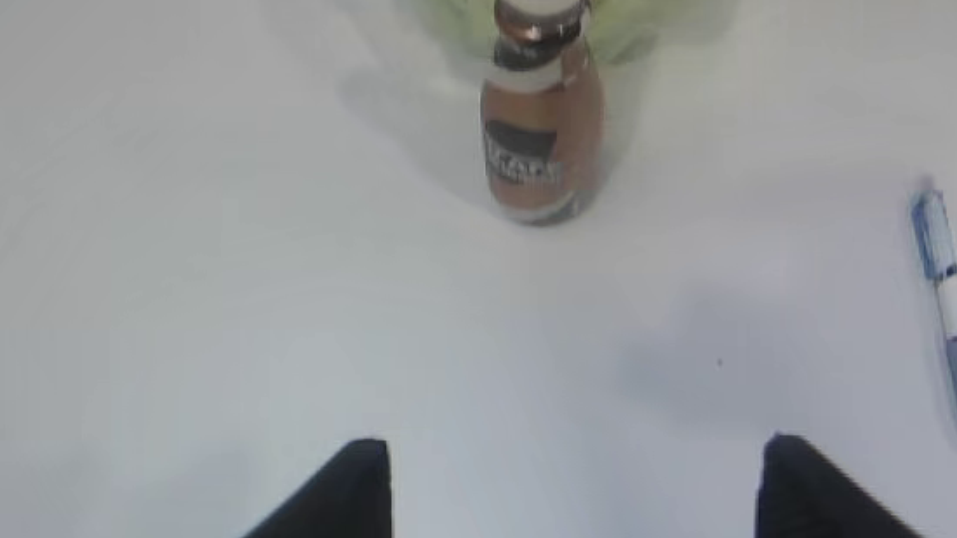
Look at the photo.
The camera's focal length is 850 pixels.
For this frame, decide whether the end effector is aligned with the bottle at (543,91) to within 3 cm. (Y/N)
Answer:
Y
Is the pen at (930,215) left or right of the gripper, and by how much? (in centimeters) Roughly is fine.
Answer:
Right by 19 cm
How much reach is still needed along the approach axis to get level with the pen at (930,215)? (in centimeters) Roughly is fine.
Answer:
32 cm
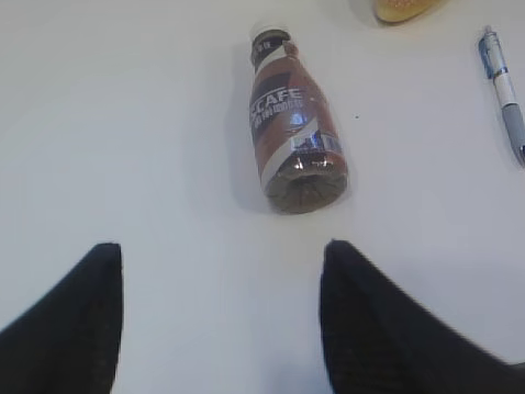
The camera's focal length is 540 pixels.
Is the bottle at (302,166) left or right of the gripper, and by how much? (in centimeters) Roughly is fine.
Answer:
Right by 5 cm
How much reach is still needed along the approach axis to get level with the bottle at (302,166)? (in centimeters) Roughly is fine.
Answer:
21 cm
